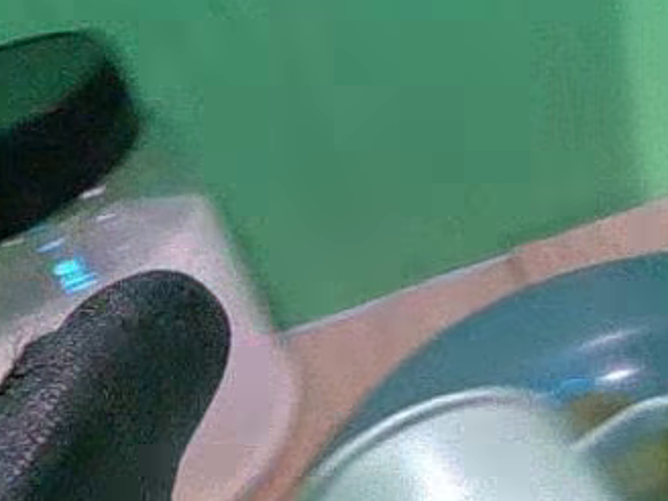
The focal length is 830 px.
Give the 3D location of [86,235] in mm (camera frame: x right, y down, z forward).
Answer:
(-65, -4, 224)

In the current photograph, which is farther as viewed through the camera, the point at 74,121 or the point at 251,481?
the point at 251,481

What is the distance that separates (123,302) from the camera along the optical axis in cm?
8.9

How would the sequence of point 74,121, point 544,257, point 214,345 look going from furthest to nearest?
point 544,257
point 74,121
point 214,345

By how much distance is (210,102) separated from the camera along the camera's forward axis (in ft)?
0.990

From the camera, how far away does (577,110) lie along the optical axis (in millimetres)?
317

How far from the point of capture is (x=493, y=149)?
32.2 centimetres

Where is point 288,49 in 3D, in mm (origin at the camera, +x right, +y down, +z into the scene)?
(-16, -71, 295)

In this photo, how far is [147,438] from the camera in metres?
0.082

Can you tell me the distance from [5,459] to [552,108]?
0.281 metres

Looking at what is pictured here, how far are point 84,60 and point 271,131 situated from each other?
0.088 m

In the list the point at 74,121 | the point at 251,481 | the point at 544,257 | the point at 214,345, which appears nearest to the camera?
the point at 214,345

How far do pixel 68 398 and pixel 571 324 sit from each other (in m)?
0.222

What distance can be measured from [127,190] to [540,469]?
5.27 inches

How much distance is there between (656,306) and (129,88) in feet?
0.576

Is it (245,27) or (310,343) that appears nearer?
(245,27)

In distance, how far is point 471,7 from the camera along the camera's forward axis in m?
0.293

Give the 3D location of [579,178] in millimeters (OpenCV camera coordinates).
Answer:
(100, -29, 332)

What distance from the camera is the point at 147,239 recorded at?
24.1cm

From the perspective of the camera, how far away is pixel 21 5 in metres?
0.279

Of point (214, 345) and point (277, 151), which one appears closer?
point (214, 345)

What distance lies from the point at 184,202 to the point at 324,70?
76mm

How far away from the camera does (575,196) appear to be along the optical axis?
13.22 inches
